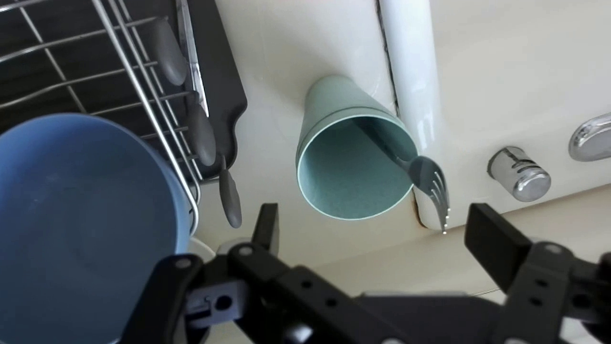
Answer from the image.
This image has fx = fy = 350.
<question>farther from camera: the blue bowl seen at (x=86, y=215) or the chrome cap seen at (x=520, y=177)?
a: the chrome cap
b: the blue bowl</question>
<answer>a</answer>
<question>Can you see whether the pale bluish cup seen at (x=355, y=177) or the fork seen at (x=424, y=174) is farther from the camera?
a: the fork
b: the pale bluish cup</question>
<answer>b</answer>
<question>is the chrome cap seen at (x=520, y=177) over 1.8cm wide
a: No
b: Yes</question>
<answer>b</answer>
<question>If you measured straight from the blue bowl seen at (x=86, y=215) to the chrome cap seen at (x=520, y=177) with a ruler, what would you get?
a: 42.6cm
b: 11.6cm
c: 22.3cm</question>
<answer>a</answer>
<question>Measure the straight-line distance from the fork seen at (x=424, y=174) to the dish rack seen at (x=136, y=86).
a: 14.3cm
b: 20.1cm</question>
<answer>b</answer>
